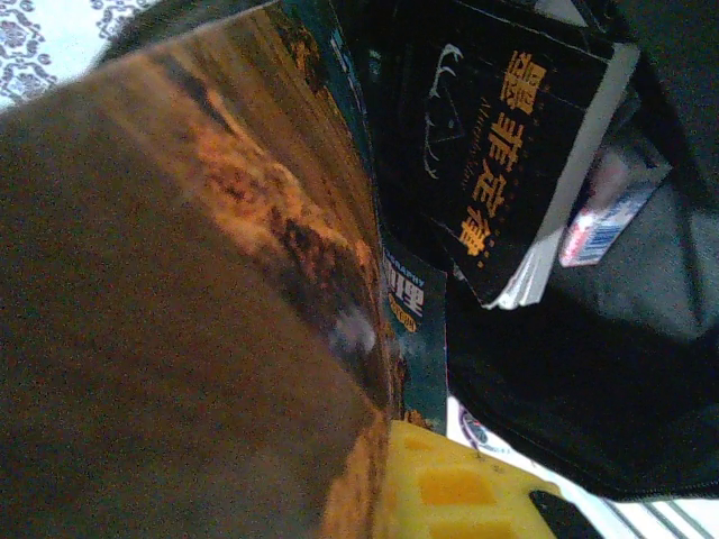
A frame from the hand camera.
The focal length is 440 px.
direct distance the surface at x=681, y=212–the surface at x=640, y=244:
2.8 centimetres
depth reading for the black-covered book near x=494, y=147:
24.8 centimetres
